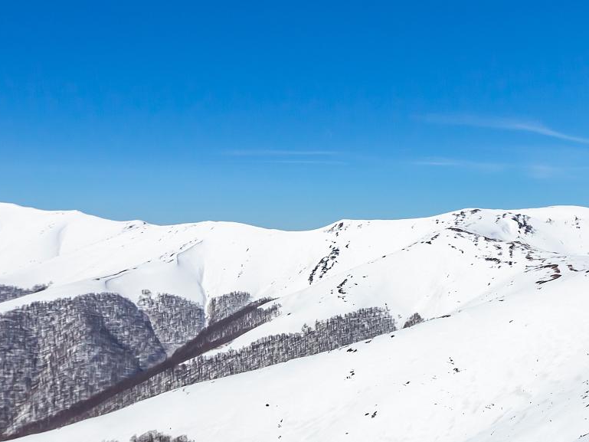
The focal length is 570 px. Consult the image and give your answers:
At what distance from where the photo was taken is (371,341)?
2549 inches

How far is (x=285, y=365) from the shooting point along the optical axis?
6869 cm

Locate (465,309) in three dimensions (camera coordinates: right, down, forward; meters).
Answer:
(21.09, 10.98, 67.40)

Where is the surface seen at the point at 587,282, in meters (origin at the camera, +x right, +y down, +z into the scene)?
(30.02, 6.39, 53.79)

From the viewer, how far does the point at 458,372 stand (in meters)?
44.3

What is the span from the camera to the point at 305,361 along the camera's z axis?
6639 centimetres

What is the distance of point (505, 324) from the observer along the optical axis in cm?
5098

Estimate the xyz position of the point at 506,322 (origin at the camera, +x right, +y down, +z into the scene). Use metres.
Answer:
(20.20, 9.76, 51.37)

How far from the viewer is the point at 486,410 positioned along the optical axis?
36874 millimetres

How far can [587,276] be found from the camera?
5715cm

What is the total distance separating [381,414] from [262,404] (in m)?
17.1

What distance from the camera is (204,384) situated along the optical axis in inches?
2996

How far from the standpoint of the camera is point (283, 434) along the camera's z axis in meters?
50.7
